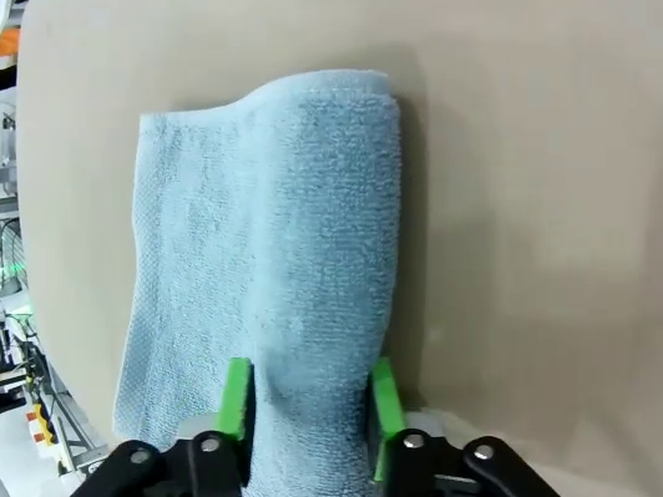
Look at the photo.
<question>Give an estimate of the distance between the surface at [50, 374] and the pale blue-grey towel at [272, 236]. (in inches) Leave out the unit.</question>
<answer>70.9</answer>
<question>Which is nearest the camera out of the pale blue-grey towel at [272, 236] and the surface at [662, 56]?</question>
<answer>surface at [662, 56]</answer>
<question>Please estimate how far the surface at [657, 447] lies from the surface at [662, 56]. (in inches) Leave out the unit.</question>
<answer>4.0</answer>
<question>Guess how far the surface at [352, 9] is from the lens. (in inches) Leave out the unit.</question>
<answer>5.5</answer>
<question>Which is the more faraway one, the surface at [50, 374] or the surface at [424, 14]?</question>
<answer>surface at [50, 374]</answer>
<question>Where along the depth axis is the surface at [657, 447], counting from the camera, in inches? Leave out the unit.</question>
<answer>3.6</answer>
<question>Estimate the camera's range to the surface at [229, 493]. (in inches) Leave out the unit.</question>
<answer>3.2</answer>
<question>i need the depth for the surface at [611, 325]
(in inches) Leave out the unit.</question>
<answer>4.0</answer>
